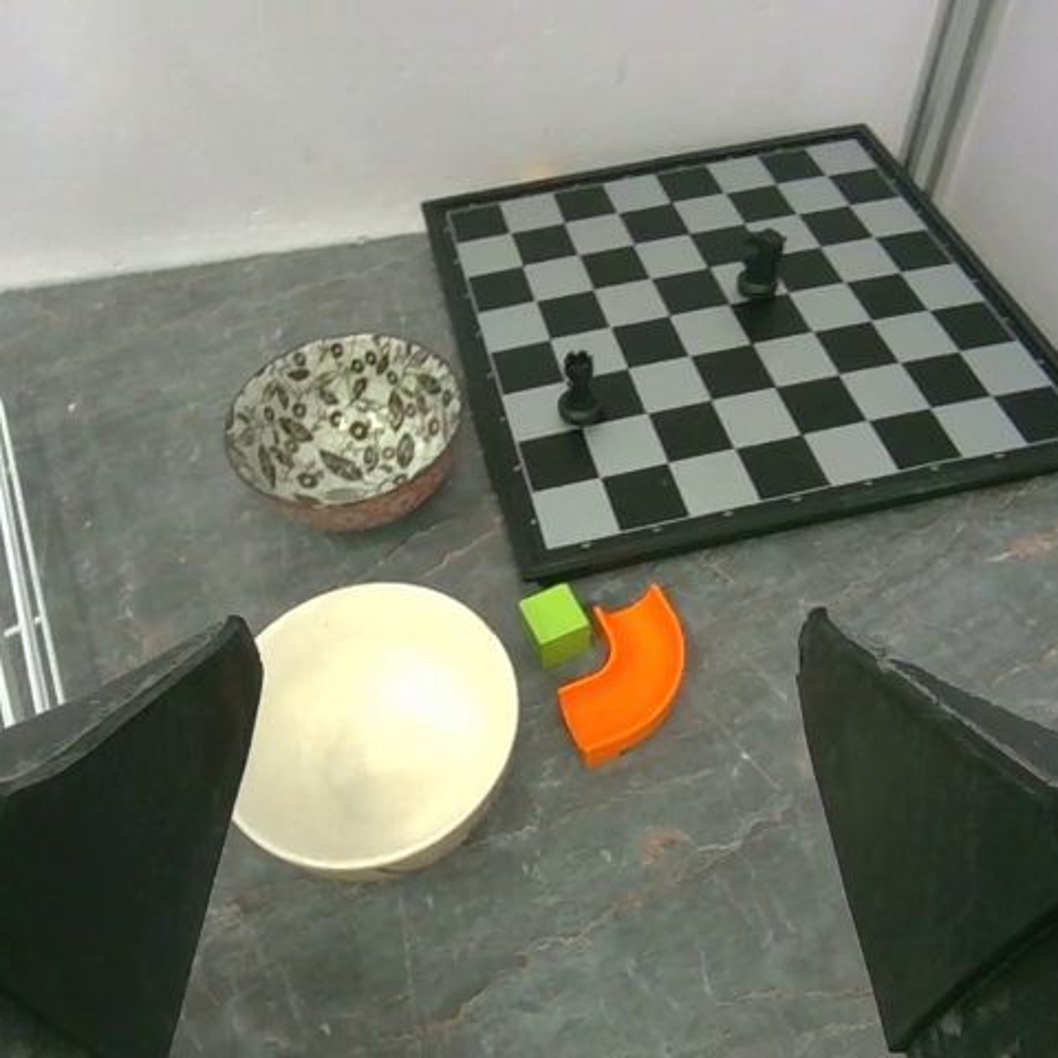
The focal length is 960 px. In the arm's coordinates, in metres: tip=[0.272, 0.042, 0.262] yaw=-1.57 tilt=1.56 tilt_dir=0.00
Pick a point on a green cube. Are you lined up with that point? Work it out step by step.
Green cube: pixel (549, 611)
Going straight down, the gripper lands at: (578, 1009)
Error right in the picture: about -0.008 m
Error up in the picture: about 0.157 m
Picture right, in the arm's axes = (cos(yaw), sin(yaw)) = (cos(-1.57), sin(-1.57)) = (0.001, -1.000)
Picture up, in the arm's axes = (-sin(yaw), cos(yaw)) = (1.000, 0.001)
Move = error right * picture right + error up * picture up = -0.008 * (0.001, -1.000) + 0.157 * (1.000, 0.001) = (0.157, 0.008) m
Target = tip + move = (0.272, 0.042) + (0.157, 0.008) = (0.429, 0.050) m
Distance to move = sqrt(0.157^2 + 0.008^2) = 0.157 m
Lined up (within 0.02 m)? 0.157 >= 0.02, so no
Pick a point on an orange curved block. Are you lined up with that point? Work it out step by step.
Orange curved block: pixel (613, 704)
Going straight down, the gripper lands at: (578, 1009)
Error right in the picture: about 0.018 m
Error up in the picture: about 0.117 m
Picture right, in the arm's axes = (cos(yaw), sin(yaw)) = (cos(-1.57), sin(-1.57)) = (0.001, -1.000)
Picture up, in the arm's axes = (-sin(yaw), cos(yaw)) = (1.000, 0.001)
Move = error right * picture right + error up * picture up = 0.018 * (0.001, -1.000) + 0.117 * (1.000, 0.001) = (0.117, -0.018) m
Target = tip + move = (0.272, 0.042) + (0.117, -0.018) = (0.389, 0.024) m
Distance to move = sqrt(0.117^2 + (-0.018)^2) = 0.118 m
Lined up (within 0.02 m)? 0.118 >= 0.02, so no
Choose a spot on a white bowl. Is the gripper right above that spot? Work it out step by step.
White bowl: pixel (380, 750)
Going straight down, the gripper lands at: (578, 1009)
Error right in the picture: about -0.081 m
Error up in the picture: about 0.099 m
Picture right, in the arm's axes = (cos(yaw), sin(yaw)) = (cos(-1.57), sin(-1.57)) = (0.001, -1.000)
Picture up, in the arm's axes = (-sin(yaw), cos(yaw)) = (1.000, 0.001)
Move = error right * picture right + error up * picture up = -0.081 * (0.001, -1.000) + 0.099 * (1.000, 0.001) = (0.099, 0.081) m
Target = tip + move = (0.272, 0.042) + (0.099, 0.081) = (0.371, 0.123) m
Distance to move = sqrt(0.099^2 + 0.081^2) = 0.128 m
Lined up (within 0.02 m)? 0.128 >= 0.02, so no
